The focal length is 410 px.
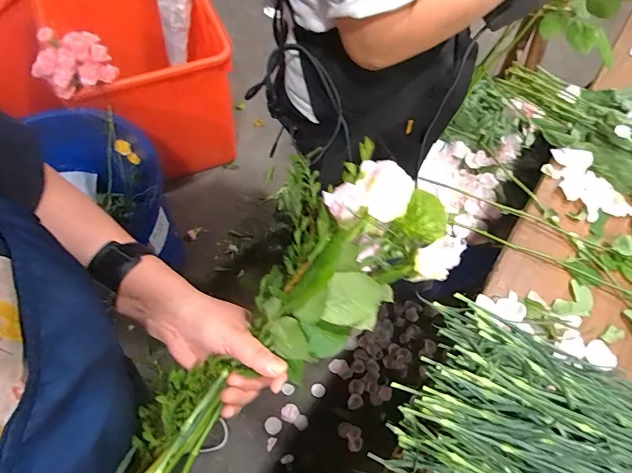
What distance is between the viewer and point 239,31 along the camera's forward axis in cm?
215.1

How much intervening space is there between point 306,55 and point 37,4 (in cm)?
131.8

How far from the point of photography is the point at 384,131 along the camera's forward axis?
2.066 ft

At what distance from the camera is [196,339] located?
1.209ft

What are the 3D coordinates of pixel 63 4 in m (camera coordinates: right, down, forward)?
(-0.846, -0.778, 1.358)

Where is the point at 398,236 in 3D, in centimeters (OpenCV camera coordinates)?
(8.7, 0.0, 42.7)

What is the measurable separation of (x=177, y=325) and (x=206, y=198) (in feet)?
4.296

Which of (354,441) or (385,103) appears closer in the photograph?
(385,103)

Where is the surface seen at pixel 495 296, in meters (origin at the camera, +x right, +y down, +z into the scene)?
(0.291, 0.098, 0.656)

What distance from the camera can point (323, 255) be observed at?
0.380 metres

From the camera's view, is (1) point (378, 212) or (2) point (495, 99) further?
(2) point (495, 99)

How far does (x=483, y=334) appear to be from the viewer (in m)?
0.557

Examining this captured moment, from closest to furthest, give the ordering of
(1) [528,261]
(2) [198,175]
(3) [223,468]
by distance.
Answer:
(1) [528,261] → (3) [223,468] → (2) [198,175]

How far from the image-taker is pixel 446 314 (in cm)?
59.6

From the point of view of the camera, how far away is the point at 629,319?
2.103 ft

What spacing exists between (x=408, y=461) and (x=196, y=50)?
142.9 centimetres

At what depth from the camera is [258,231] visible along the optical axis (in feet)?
5.091

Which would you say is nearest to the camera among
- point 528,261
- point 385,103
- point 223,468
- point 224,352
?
point 224,352

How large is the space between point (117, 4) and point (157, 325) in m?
1.416

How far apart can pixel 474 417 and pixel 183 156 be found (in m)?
1.352

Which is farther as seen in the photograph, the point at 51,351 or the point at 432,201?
the point at 432,201

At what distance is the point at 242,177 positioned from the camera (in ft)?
5.518

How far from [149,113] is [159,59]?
1.099 feet
